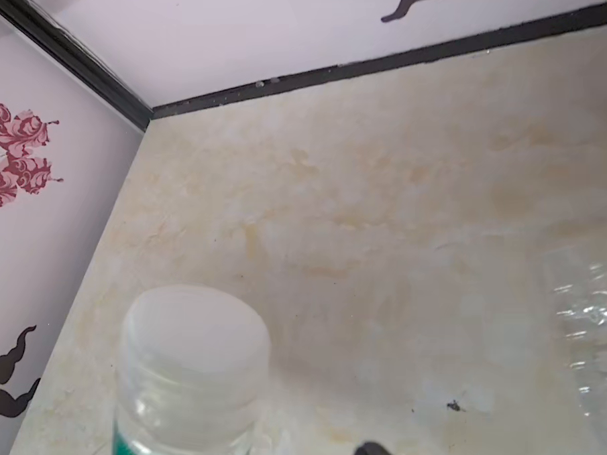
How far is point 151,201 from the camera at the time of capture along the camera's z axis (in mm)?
647

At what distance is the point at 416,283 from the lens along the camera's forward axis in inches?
15.99

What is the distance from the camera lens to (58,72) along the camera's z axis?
0.664 m

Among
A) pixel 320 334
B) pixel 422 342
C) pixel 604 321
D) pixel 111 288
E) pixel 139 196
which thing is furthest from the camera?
pixel 139 196

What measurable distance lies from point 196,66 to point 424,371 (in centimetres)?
49.1

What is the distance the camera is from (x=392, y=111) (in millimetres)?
492

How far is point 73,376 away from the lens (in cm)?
56.9

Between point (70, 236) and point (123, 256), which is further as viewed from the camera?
point (70, 236)

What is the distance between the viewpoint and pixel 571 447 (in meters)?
0.322

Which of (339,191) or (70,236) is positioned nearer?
(339,191)

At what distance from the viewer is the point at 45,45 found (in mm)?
625

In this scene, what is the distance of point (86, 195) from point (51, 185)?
2.68 inches

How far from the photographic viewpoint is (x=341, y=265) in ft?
1.461

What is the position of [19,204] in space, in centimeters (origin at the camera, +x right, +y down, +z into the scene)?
(-44.6, -3.4, 62.4)

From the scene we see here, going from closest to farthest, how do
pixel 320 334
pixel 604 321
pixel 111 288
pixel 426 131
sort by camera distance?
pixel 604 321, pixel 320 334, pixel 426 131, pixel 111 288

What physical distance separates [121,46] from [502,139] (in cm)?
52.6

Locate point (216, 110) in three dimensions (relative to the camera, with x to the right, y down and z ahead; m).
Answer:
(-0.129, -0.163, 0.655)

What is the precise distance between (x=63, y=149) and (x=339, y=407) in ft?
1.885

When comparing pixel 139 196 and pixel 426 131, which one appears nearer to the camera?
pixel 426 131

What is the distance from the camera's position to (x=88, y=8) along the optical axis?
1.939 ft

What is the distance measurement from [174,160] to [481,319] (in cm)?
45.1

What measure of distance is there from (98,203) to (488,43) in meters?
0.593

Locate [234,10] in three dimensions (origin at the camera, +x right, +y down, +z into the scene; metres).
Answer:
(-0.086, -0.251, 0.548)
